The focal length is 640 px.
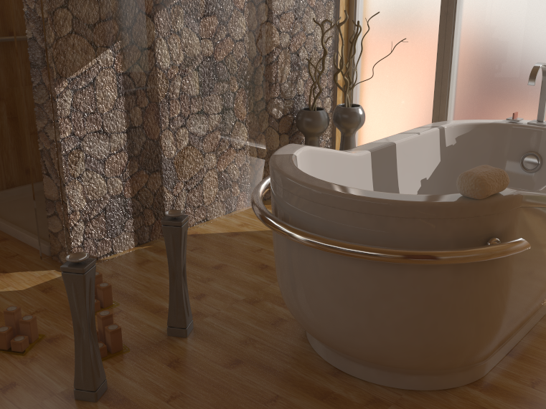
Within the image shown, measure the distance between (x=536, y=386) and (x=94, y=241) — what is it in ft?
6.34

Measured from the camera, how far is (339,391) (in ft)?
6.79

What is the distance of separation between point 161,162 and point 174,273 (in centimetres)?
96

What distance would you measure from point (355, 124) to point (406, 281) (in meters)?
2.13

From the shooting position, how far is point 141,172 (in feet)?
10.0

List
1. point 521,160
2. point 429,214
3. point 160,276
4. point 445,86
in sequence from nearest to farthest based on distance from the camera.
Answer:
point 429,214 < point 160,276 < point 521,160 < point 445,86

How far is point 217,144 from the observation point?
3396mm

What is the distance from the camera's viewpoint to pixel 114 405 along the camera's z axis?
79.1 inches

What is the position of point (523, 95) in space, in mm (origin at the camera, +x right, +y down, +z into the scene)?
(1374, -598, 3455)

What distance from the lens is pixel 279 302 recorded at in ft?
8.63

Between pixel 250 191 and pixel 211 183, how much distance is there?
32 cm

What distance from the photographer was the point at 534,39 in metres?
3.34

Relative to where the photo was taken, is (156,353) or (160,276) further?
(160,276)

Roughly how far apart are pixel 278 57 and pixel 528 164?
147 cm

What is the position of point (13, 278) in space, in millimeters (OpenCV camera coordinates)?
(-1148, 327, 2850)

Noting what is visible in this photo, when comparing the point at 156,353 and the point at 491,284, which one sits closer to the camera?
the point at 491,284

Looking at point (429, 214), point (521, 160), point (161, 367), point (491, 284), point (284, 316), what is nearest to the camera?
point (429, 214)

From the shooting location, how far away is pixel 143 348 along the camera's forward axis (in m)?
2.31

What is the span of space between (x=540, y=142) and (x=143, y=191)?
1.94 meters

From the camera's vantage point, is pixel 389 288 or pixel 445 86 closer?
pixel 389 288

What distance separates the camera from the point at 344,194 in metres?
1.78

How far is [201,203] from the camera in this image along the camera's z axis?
3407 mm

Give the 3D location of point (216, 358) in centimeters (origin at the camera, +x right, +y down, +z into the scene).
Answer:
(-20, 54, 225)
